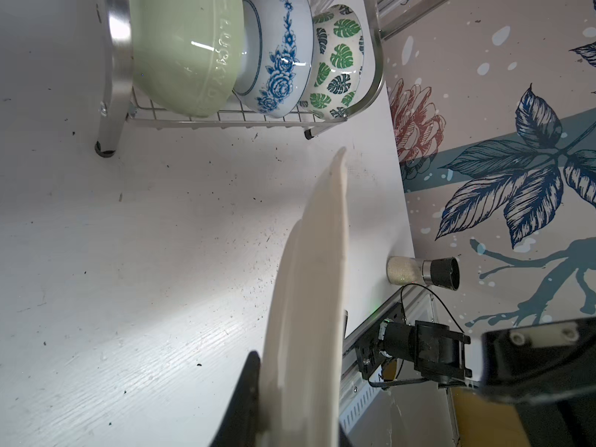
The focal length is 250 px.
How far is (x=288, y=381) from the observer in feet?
0.219

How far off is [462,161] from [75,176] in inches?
30.89

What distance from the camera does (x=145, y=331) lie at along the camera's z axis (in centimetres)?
24.0

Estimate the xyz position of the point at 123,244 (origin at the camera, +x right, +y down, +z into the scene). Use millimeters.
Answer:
(-170, 19, 232)

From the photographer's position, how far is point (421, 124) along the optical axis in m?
0.727

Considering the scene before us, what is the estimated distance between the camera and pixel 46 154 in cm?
19.6

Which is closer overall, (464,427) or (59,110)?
(59,110)

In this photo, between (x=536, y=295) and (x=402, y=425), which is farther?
(x=536, y=295)

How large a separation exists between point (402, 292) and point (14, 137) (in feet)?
2.319

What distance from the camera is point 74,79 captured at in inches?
8.38

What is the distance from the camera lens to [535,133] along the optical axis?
58.1 centimetres

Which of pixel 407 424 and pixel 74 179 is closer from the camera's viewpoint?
pixel 74 179

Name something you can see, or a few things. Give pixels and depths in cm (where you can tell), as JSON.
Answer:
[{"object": "cream plate", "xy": [308, 289]}, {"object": "pale green bowl", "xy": [184, 58], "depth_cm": 16.0}, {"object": "blue-patterned bowl", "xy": [277, 65], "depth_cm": 22.2}, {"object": "leaf-print bowl", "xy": [337, 58], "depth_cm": 27.7}]

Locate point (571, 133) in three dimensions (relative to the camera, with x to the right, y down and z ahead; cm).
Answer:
(54.3, -16.9, 54.6)

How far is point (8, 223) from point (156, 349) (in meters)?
0.160

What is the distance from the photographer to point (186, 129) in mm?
285

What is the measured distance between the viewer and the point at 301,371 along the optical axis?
63 mm

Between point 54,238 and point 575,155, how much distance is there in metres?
0.848
